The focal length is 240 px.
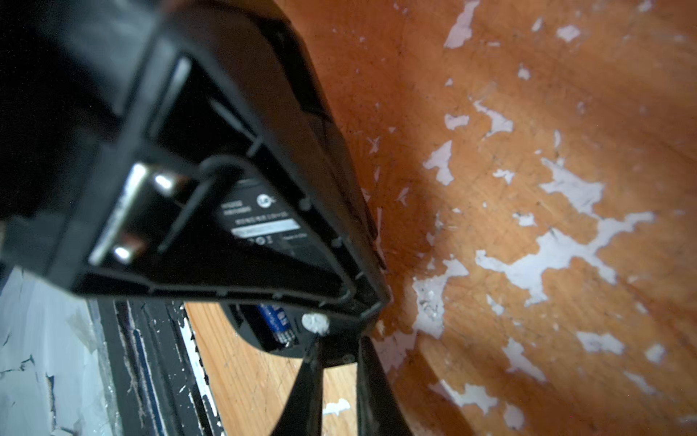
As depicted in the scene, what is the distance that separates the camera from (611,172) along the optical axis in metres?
0.079

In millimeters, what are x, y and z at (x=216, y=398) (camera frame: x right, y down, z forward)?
(-79, 110, 155)

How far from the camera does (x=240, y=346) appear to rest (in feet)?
0.490

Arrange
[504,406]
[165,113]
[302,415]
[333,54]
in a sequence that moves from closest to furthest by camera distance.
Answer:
[165,113] → [302,415] → [504,406] → [333,54]

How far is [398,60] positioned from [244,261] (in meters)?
0.109

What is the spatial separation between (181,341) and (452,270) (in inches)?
7.67

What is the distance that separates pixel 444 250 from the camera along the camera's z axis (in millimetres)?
100

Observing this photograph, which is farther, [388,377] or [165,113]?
[388,377]

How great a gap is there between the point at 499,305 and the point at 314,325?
0.225 ft

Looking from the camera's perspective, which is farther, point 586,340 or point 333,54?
point 333,54

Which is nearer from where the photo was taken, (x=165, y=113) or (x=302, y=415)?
(x=165, y=113)

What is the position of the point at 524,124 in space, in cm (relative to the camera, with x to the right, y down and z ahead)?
(6.9, -3.1, 9.1)

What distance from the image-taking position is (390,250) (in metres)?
0.111

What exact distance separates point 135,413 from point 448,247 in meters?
0.266

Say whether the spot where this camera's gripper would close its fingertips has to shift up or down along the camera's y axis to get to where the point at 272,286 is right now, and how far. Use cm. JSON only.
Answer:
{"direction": "up", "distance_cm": 3.1}

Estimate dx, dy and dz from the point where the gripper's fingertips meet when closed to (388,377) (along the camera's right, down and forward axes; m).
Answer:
(0.020, 0.016, 0.011)

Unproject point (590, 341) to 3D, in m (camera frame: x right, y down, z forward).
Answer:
(0.079, 0.038, 0.078)

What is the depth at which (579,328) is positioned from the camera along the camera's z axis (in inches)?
3.11

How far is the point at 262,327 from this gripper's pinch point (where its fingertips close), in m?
0.033

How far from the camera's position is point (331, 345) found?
91mm

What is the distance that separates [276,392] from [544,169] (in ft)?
0.520

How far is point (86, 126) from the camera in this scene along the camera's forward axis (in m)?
0.040

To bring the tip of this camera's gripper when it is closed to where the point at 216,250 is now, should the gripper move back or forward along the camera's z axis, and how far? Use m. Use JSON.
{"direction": "back", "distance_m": 0.027}

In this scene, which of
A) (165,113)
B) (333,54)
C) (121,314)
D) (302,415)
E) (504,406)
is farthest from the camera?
(121,314)

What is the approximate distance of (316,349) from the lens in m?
0.085

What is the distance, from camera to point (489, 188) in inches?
3.73

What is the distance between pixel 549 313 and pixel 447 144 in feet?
0.222
